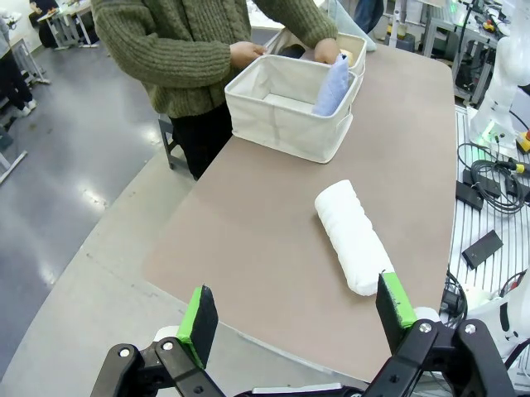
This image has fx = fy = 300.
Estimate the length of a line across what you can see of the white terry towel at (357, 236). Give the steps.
Physical span ≈ 7.8 cm
Edges: (334, 247), (373, 230)
Span in pixels = √((373 − 334)² + (247 − 230)²) = 43 px
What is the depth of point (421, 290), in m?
0.51
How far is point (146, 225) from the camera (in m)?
1.69
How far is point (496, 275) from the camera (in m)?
0.64
